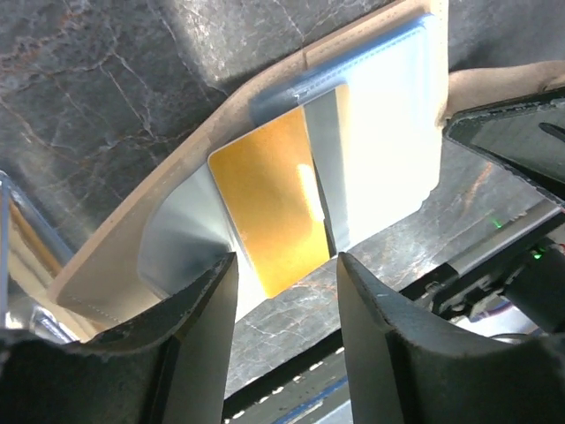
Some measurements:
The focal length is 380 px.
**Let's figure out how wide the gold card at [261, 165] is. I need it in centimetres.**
Roughly 3.5 cm.

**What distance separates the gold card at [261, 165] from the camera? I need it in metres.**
That's 0.132 m.

